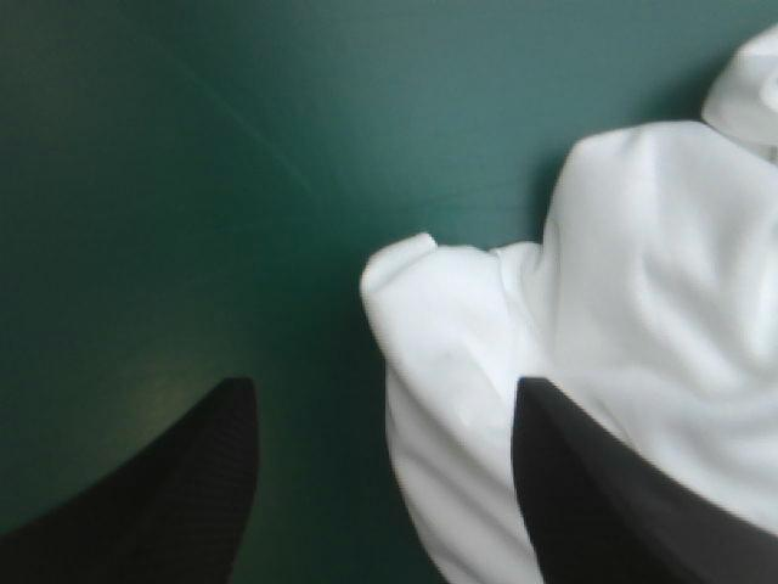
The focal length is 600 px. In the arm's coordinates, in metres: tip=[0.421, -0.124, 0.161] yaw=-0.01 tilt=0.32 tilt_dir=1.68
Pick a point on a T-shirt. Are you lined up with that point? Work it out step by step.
T-shirt: at (657, 280)
Going straight down, the gripper lands at: (396, 369)
Error right in the image ≈ 0.070 m
Error up in the image ≈ 0.023 m
Image right, in the arm's axes = (cos(yaw), sin(yaw)) = (cos(-0.01), sin(-0.01)) = (1.000, -0.010)
Image up, in the arm's axes = (-sin(yaw), cos(yaw)) = (0.010, 1.000)
Move = error right × image right + error up × image up = 0.070 × (1.000, -0.010) + 0.023 × (0.010, 1.000) = (0.070, 0.022) m
New position = tip + move = (0.421, -0.124) + (0.070, 0.022) = (0.491, -0.102) m
Distance to move = √(0.070² + 0.022²) = 0.073 m
Lined up (within 0.02 m)? 0.073 ≥ 0.02, so no
